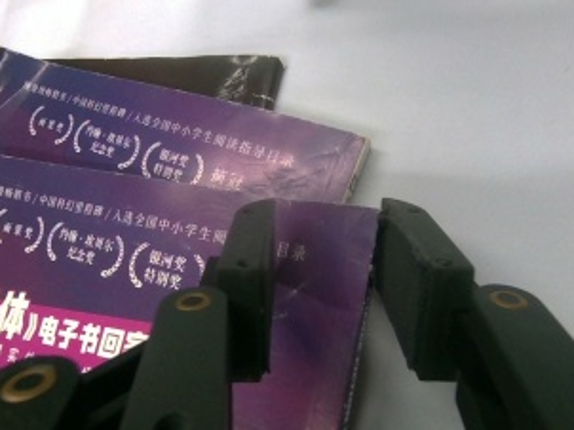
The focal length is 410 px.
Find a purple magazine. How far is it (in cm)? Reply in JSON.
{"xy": [67, 115], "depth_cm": 17.5}
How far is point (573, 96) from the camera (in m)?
0.11
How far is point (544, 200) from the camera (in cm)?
10.3
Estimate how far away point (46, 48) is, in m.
0.22
